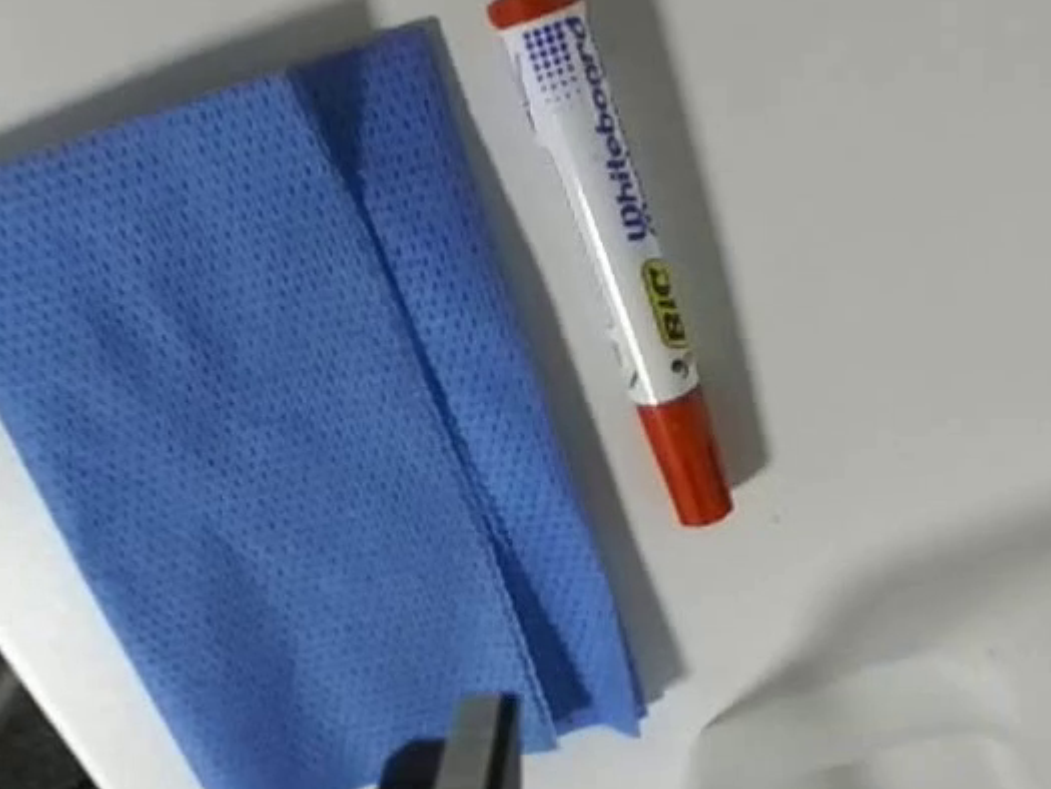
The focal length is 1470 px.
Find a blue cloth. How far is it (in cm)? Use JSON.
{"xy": [213, 275], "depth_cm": 34.3}
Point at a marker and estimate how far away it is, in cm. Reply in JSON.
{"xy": [543, 25], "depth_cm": 32.5}
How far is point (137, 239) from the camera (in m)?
0.336
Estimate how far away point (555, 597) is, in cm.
39.1
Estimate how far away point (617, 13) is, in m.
0.328
